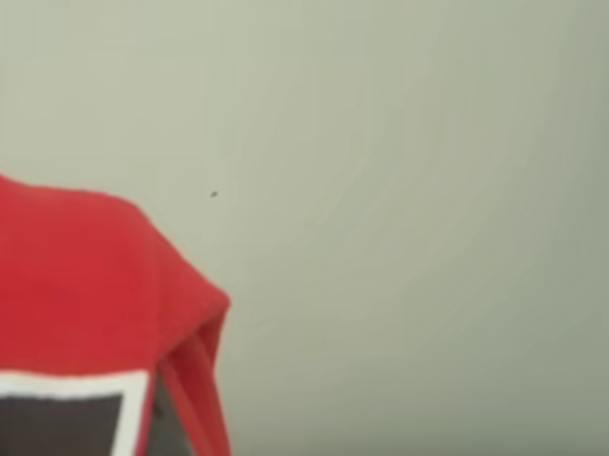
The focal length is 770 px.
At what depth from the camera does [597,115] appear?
2.604ft

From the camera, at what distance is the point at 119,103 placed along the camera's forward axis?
62.2 centimetres

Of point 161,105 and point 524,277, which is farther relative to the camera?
point 524,277

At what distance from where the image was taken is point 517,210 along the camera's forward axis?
2.567 feet

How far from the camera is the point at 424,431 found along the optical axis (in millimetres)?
859

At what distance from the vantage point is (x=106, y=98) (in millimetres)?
618

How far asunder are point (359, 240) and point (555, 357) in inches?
10.95

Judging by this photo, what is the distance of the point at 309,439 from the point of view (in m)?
0.81

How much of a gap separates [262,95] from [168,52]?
0.09 meters

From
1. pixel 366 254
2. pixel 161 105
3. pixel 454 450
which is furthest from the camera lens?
pixel 454 450

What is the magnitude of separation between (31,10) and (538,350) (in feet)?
2.02

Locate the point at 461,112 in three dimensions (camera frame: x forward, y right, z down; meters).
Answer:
(0.738, 0.132, -0.101)

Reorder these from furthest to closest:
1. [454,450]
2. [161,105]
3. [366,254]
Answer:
[454,450] → [366,254] → [161,105]

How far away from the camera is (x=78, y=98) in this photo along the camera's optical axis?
1.995 feet

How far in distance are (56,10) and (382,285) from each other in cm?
40.0

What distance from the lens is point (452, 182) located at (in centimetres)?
75.2

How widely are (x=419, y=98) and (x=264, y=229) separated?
175 millimetres

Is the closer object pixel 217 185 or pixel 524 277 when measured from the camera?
pixel 217 185

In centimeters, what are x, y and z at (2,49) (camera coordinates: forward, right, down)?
(57.2, -23.5, -14.4)

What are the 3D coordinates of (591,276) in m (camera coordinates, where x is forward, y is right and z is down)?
(0.837, 0.272, 0.049)

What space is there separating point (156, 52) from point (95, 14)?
58mm

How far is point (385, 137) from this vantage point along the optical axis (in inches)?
28.16
